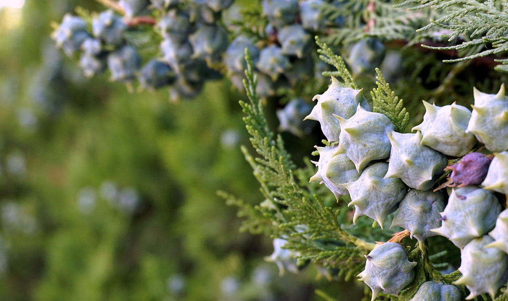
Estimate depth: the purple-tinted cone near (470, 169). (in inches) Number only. 6.1
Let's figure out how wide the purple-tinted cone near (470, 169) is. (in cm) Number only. 0.8
